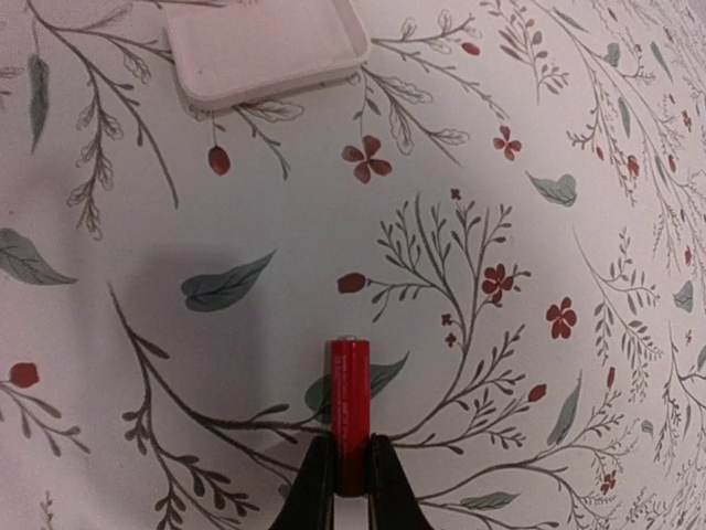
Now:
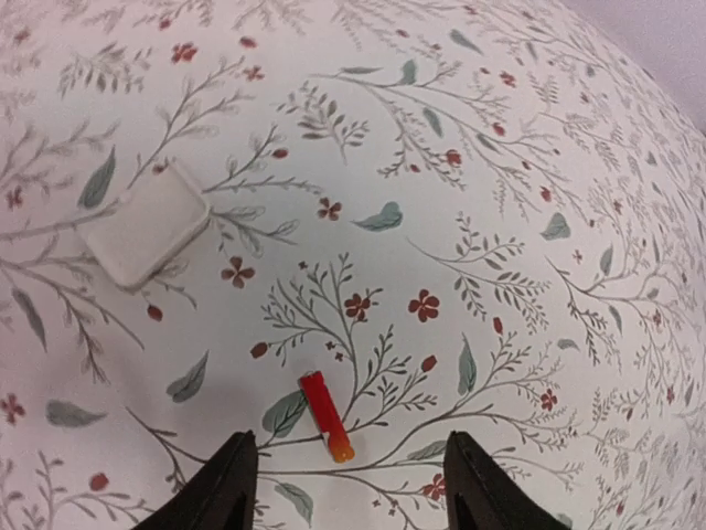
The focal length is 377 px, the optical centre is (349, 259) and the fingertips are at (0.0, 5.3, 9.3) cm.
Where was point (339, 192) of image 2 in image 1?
[522, 130]
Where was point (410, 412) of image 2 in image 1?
[493, 446]
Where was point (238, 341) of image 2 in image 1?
[327, 257]
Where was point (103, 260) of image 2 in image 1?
[178, 55]
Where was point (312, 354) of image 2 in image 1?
[419, 322]
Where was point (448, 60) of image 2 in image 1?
[646, 66]
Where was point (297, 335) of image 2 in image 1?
[412, 285]
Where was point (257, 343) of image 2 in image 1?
[352, 273]
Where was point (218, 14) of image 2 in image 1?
out of view
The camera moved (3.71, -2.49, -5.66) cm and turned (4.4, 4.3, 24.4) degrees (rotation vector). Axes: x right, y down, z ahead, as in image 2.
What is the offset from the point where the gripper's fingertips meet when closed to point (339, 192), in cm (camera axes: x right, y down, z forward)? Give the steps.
In image 1: (522, 130)
Lens distortion: too large to triangulate
Estimated depth ≈ 19.0 cm
Right of the camera = (x - centre x) * depth / focal length = (339 - 349) * 19.0 / 377 = -0.5 cm
Down from the camera = (y - centre y) * depth / focal length = (192 - 259) * 19.0 / 377 = -3.4 cm
Offset = (right, down, depth) - fingertips = (-0.5, -3.4, 19.0) - (0.0, 5.3, 9.3) = (-0.5, -8.7, 9.7) cm
Between the fingers? no
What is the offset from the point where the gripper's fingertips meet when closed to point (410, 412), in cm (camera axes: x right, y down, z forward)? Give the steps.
In image 1: (493, 446)
Lens distortion: too large to triangulate
Estimated depth ≈ 17.2 cm
Right of the camera ≈ 3.0 cm
Down from the camera ≈ 7.5 cm
Offset = (right, down, depth) - fingertips = (3.0, 7.5, 17.2) - (0.0, 5.3, 9.3) = (3.0, 2.2, 7.9) cm
Between the fingers? no
